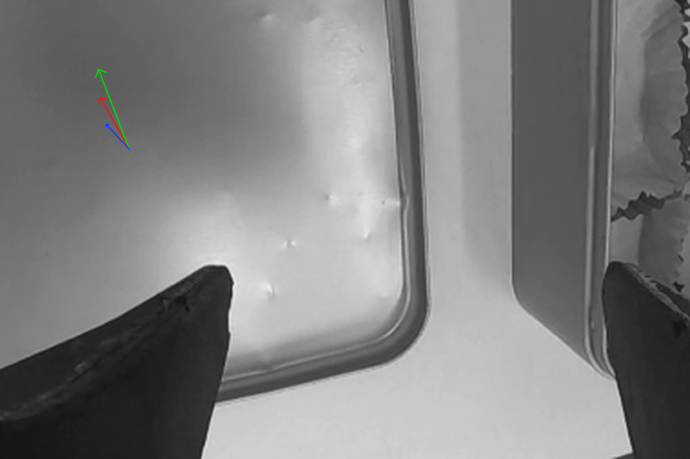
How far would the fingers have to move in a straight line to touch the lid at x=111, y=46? 12.5 centimeters
